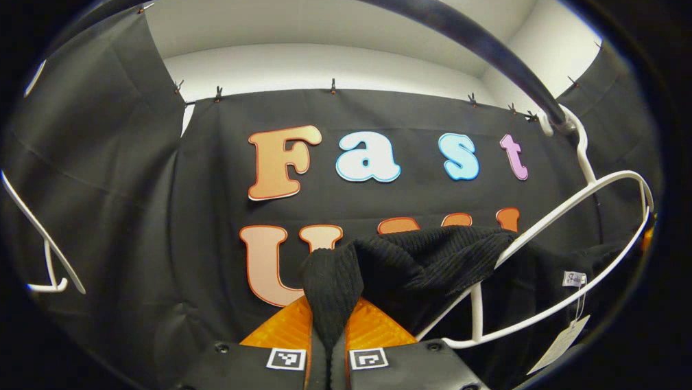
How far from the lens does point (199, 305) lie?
544 millimetres

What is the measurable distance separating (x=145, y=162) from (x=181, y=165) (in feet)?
0.599

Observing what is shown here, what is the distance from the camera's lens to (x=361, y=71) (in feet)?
4.650

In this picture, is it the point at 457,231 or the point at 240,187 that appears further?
the point at 240,187

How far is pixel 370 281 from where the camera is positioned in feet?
0.490

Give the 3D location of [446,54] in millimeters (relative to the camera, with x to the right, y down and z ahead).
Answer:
(1058, -1582, 1615)

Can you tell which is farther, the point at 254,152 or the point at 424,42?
the point at 424,42

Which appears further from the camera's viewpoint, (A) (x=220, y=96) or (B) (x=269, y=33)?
(B) (x=269, y=33)

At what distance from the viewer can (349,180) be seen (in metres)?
0.730

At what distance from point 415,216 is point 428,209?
5.8cm

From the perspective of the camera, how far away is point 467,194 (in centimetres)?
72.3

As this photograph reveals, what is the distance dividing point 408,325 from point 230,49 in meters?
2.110

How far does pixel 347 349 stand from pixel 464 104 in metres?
1.181

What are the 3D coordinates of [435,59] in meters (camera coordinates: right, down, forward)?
(0.953, -1.537, 1.691)

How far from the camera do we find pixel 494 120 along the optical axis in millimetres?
866

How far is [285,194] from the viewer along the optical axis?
69.4 centimetres

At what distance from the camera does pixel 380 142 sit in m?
0.790

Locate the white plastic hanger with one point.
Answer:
(549, 267)
